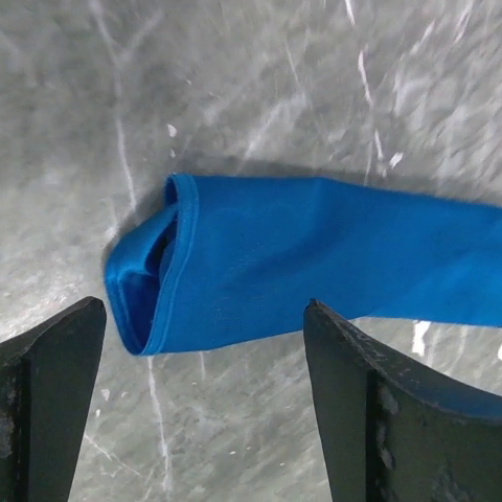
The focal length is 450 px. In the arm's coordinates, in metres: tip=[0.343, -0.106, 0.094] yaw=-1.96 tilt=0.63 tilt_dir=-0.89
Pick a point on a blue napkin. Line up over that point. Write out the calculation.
Blue napkin: at (254, 245)
Spot straight below the gripper: (170, 258)
Offset right in the image ~ 0.043 m
Offset up in the image ~ -0.001 m
Image right, in the arm's axes = (cos(yaw), sin(yaw)) = (cos(-1.96), sin(-1.96)) = (-0.379, -0.925)
Image up, in the arm's axes = (-sin(yaw), cos(yaw)) = (0.925, -0.379)
Move = offset right * image right + offset up * image up = 0.043 * (-0.379, -0.925) + (-0.001) * (0.925, -0.379) = (-0.017, -0.039) m
New position = tip + move = (0.343, -0.106) + (-0.017, -0.039) = (0.326, -0.145) m
Distance to move = sqrt((-0.017)**2 + (-0.039)**2) = 0.043 m
Lined up already (within 0.02 m)? 0.043 >= 0.02, so no
